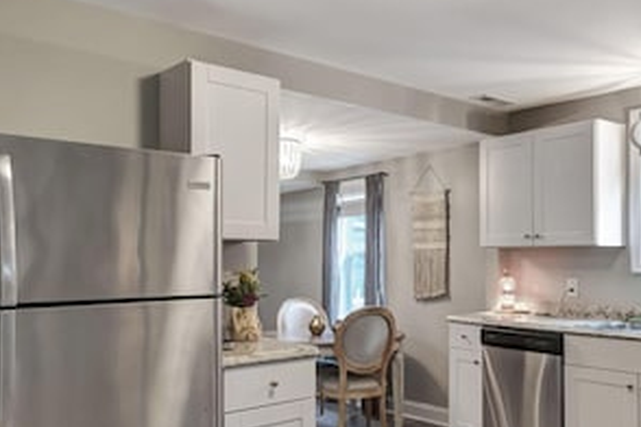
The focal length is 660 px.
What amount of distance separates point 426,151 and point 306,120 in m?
1.44

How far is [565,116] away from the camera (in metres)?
4.58

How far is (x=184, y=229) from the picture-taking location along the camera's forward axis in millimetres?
2375

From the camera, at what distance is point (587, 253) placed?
4.36 m

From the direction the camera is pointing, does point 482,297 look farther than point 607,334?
Yes

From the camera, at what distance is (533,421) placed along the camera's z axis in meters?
3.84

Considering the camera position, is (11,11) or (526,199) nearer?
(11,11)

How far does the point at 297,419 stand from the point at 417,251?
9.34ft

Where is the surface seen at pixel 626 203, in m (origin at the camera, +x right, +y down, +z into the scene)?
(2.00, -0.06, 4.15)

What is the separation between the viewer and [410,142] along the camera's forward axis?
5.13 metres

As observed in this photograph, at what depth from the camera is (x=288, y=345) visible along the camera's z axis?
3047 millimetres

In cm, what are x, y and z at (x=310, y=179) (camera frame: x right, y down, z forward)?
(-7, -33, 688)

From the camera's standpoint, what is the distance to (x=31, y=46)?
2.90m

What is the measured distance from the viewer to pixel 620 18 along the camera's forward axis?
9.95 feet

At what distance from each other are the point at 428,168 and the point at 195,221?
343 cm

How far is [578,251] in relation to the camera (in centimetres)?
442

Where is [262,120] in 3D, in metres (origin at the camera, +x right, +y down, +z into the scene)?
(-0.26, -0.43, 3.19)

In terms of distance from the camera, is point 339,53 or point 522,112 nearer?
point 339,53

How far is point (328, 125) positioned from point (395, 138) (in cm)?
66

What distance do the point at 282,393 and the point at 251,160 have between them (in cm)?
107

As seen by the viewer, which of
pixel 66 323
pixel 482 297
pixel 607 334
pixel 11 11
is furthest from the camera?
pixel 482 297

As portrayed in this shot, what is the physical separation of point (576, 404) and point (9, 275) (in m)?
3.00

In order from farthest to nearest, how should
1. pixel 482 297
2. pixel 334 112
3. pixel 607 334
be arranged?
pixel 482 297 → pixel 334 112 → pixel 607 334
